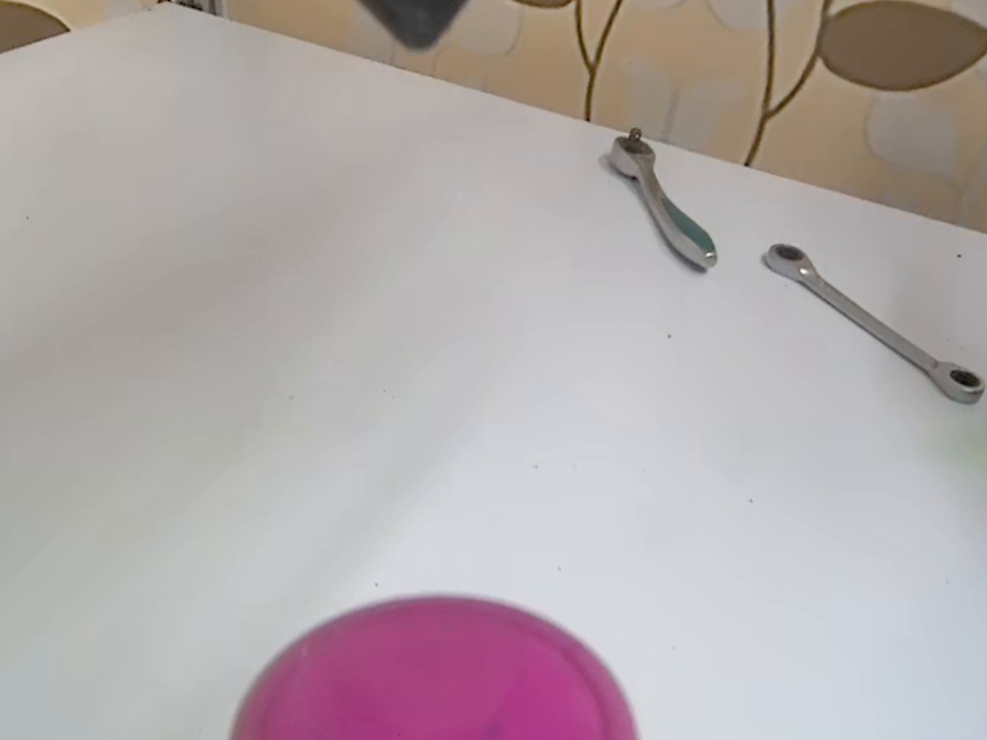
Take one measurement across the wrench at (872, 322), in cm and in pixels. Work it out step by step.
Physical span ≈ 13.7 cm
Endpoints: (768, 248), (979, 398)
Span in pixels = √((979 − 768)² + (398 − 248)²) = 259 px
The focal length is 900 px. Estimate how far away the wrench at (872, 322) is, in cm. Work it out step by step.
Depth = focal length × physical span ÷ span in pixels = 900 × 13.7 ÷ 259 = 47.6 cm
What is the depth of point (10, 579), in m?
0.304
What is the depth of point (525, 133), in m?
0.639
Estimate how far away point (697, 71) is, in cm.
69.6
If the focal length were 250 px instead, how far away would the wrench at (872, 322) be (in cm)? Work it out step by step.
Depth = focal length × physical span ÷ span in pixels = 250 × 13.7 ÷ 259 = 13.2 cm
